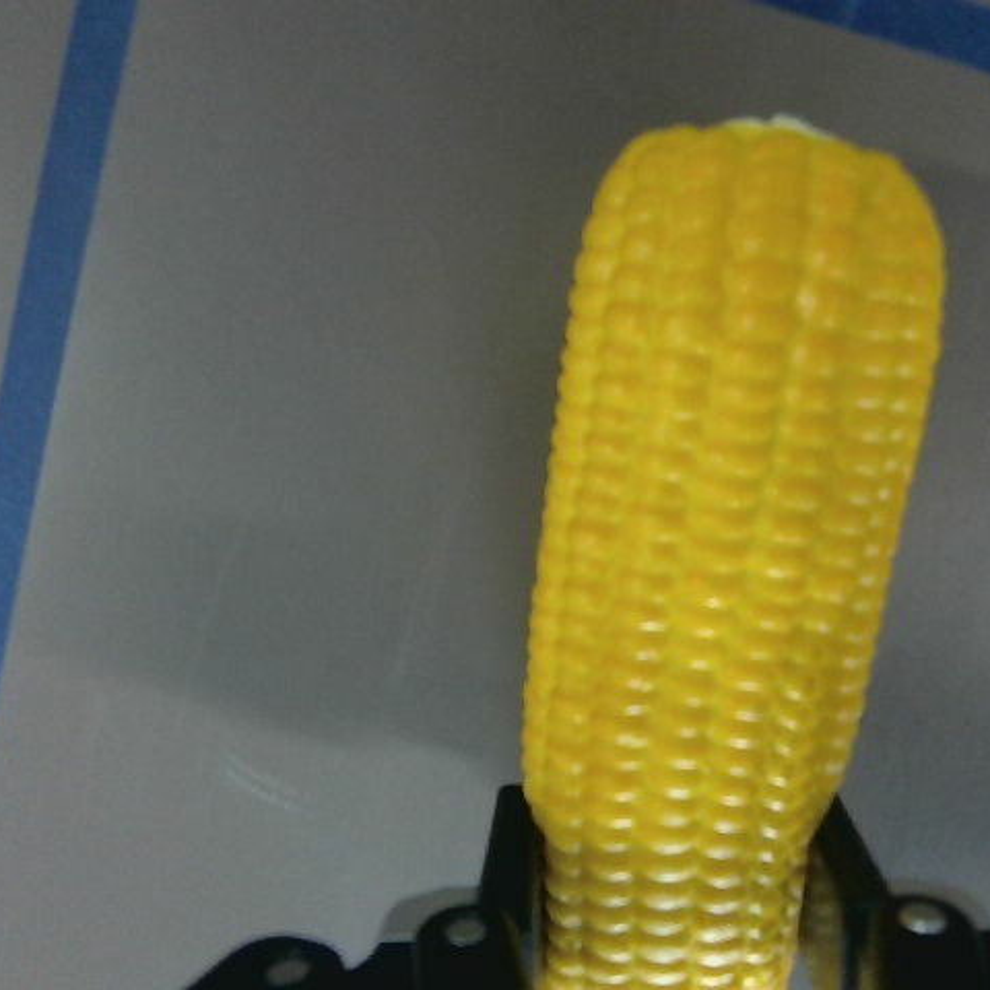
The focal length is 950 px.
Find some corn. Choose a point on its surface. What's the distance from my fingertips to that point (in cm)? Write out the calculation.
Where the fingertips would meet: at (661, 840), depth: about 16.0 cm
Corn: at (737, 518), depth: about 11.7 cm
Forward = object depth - fingertip depth = 11.7 - 16.0 = -4.3 cm
Right of the fingertips: about 0.6 cm
Down from the fingertips: about -5.5 cm
Distance = sqrt(forward^2 + right^2 + down^2) = sqrt((-4.3)^2 + 0.6^2 + (-5.5)^2) = 7.0 cm
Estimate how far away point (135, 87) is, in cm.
15.9
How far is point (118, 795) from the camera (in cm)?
17.7
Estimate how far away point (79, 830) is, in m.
0.178
